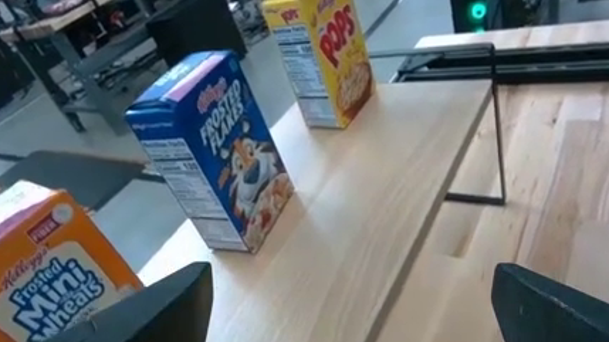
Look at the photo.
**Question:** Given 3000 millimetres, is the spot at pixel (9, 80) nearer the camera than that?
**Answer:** no

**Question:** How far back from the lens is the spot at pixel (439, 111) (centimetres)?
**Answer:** about 39.2 centimetres

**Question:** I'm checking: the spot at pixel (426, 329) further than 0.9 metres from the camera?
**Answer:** no

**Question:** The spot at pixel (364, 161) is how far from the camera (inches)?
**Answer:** about 14.6 inches

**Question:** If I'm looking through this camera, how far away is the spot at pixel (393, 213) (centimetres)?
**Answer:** about 30.9 centimetres

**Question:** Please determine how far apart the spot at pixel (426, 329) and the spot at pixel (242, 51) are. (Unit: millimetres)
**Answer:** about 3600 millimetres

